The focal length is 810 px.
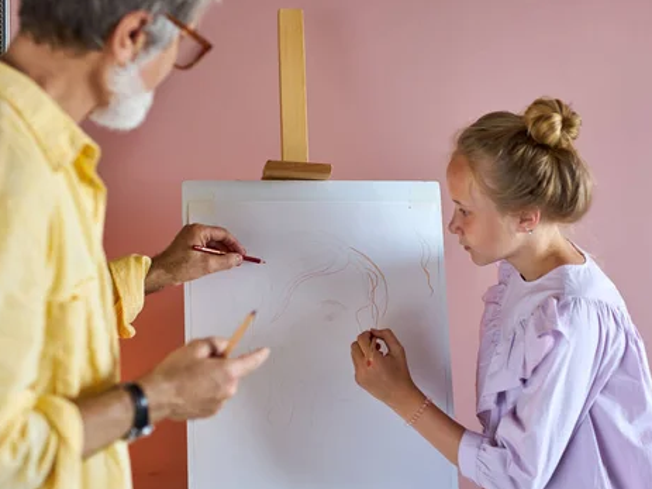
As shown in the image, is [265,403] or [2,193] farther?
[265,403]

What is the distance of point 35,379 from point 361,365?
0.67 metres

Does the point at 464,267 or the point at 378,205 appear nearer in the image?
the point at 378,205

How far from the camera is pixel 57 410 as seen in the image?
82 centimetres

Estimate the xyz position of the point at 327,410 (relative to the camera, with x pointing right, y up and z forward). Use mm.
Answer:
(3, -298, 1456)

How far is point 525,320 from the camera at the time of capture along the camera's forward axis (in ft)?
4.42

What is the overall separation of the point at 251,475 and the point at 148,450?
39 cm

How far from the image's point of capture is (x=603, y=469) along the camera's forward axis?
1.32 meters

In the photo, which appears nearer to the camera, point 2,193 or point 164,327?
point 2,193

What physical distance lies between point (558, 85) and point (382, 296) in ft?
2.45

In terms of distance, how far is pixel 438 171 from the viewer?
72.4 inches

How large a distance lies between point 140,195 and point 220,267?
39cm

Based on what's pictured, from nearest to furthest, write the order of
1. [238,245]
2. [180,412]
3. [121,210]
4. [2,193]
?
[2,193]
[180,412]
[238,245]
[121,210]

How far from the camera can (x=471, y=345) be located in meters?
1.85

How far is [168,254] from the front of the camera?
1.40 metres

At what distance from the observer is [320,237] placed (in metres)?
1.49

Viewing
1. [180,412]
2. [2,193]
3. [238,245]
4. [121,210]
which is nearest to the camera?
[2,193]

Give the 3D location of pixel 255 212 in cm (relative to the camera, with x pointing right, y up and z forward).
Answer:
(-13, 6, 146)

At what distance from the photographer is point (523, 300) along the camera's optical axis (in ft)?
4.53

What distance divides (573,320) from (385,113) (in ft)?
2.35

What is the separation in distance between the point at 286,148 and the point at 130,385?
0.73m

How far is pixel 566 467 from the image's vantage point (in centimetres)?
134

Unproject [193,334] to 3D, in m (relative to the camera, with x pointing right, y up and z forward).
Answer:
(-0.23, -0.16, 1.41)
